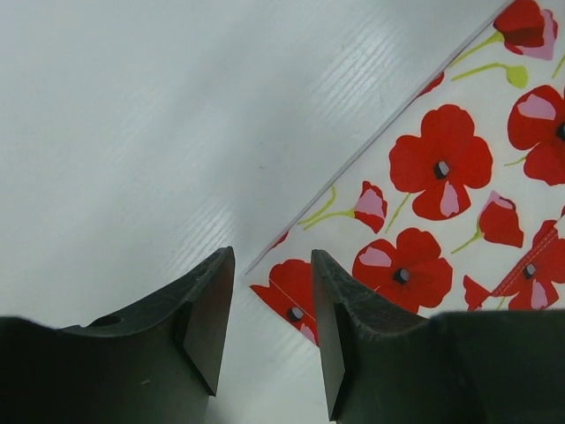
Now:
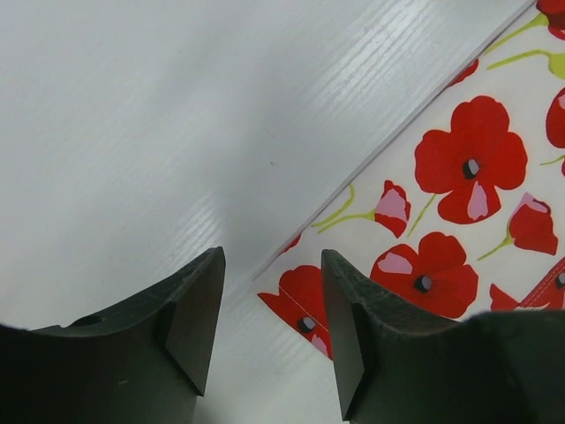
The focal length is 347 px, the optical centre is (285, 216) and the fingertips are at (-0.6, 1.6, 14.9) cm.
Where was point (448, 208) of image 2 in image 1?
[421, 206]
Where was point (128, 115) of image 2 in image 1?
[140, 128]
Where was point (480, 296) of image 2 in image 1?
[455, 287]
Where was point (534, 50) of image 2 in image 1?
[493, 63]
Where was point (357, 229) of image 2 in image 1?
[340, 225]
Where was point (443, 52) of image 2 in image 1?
[413, 66]
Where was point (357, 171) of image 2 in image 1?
[339, 173]
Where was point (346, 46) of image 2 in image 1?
[326, 62]
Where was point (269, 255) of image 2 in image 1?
[260, 250]
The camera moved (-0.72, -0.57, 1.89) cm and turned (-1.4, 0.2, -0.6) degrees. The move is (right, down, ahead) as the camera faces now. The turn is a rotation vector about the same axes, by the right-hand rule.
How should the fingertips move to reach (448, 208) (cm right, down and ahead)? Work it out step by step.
In image 1: (421, 206)
Lens distortion: small
Without the rotation = (421, 206) rotated by (1.4, -0.2, 0.6) degrees = (420, 199)
Shift in x = 420 - 448 = -28 px
Pixels from centre = 420 - 285 = 135 px
Depth = (focal length × move right - pixels from centre × move ahead) / shift = (347 × (-0.72) - 135 × 1.89) / (-28) = (-249.84 - 255.15) / (-28) = -504.99 / (-28) = 18.0 cm
Right of the camera = (x - centre x) × depth / focal length = (448 - 285) × 18.0 / 347 = 8.5 cm
Down from the camera = (y - centre y) × depth / focal length = (208 - 216) × 18.0 / 347 = -0.4 cm
From the fingertips = (right, down, depth) - fingertips = (8.5, -0.4, 18.0) - (-0.6, 1.6, 14.9) = (9.1, -2.0, 3.1) cm
Is that point where the fingertips would close? no
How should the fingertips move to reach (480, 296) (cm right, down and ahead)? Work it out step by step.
In image 1: (455, 287)
Lens distortion: small
Without the rotation = (455, 287) rotated by (1.4, -0.2, 0.6) degrees = (452, 280)
Shift in x = 452 - 480 = -28 px
Pixels from centre = 452 - 285 = 167 px
Depth = (focal length × move right - pixels from centre × move ahead) / shift = (347 × (-0.72) - 167 × 1.89) / (-28) = (-249.84 - 315.63) / (-28) = -565.47 / (-28) = 20.2 cm
Right of the camera ≈ 11.5 cm
Down from the camera ≈ 4.7 cm
From the fingertips = (right, down, depth) - fingertips = (11.5, 4.7, 20.2) - (-0.6, 1.6, 14.9) = (12.1, 3.1, 5.3) cm
Is that point where the fingertips would close? no
